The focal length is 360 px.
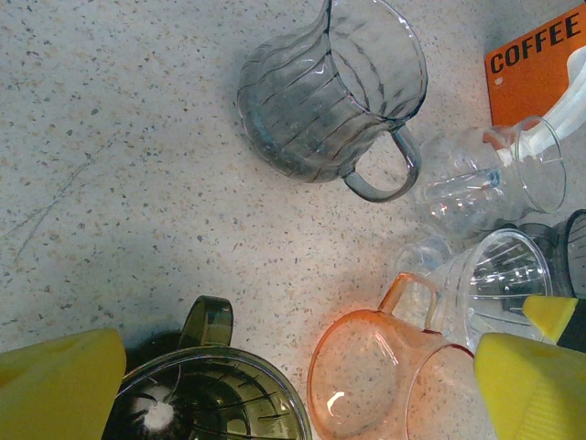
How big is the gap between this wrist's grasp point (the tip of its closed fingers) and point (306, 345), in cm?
17.6

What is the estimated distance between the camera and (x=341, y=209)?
290mm

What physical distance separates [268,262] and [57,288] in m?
0.13

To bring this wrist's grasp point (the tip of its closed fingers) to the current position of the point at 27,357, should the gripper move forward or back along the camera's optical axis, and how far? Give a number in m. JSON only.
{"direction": "back", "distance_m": 0.020}

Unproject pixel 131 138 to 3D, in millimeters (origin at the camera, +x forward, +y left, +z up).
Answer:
(217, 99, 49)

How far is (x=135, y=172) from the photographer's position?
0.706 ft

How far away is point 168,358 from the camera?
136 mm

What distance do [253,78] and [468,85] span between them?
11.49 inches

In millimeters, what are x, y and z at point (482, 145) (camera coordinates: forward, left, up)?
(285, -153, 60)

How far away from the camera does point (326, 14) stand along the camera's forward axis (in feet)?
0.60

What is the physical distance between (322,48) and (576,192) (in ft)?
1.67

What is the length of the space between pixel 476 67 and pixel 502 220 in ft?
0.71

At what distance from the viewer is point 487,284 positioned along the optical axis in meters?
0.30

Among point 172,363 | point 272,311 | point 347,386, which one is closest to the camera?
point 172,363

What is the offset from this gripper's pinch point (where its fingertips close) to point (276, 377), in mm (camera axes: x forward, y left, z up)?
(64, 8, -35)

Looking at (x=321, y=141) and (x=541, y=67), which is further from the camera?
(x=541, y=67)

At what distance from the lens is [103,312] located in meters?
0.20

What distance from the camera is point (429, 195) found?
313mm

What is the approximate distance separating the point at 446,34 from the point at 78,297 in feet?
1.42

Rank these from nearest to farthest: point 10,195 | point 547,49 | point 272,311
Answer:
point 10,195 → point 272,311 → point 547,49

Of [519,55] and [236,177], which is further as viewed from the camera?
[519,55]

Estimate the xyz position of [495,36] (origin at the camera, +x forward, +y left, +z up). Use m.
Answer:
(0.448, -0.258, 0.233)

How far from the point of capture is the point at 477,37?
0.43m

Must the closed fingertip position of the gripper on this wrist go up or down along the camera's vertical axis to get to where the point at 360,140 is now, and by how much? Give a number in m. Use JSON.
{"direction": "up", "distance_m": 0.083}

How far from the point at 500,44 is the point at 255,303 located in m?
0.45

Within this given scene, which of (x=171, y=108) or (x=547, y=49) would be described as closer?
(x=171, y=108)

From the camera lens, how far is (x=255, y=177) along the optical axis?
10.07 inches
